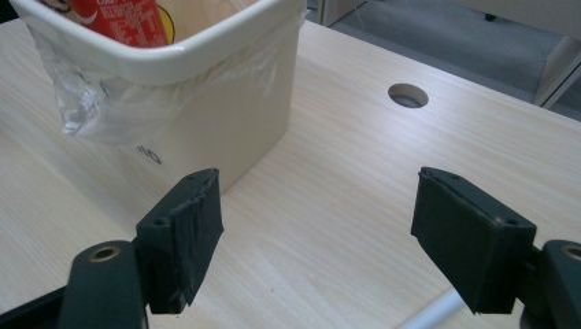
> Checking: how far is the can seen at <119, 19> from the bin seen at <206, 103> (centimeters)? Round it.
Roughly 9 cm in a straight line.
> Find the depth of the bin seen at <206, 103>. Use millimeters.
Estimated at 186 mm.
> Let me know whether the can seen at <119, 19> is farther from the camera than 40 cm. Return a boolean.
false
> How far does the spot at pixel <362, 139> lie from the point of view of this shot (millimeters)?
I'd say 318 mm.
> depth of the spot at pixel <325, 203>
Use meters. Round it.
I'd say 0.27 m.
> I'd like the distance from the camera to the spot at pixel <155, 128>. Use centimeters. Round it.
The depth is 18 cm.
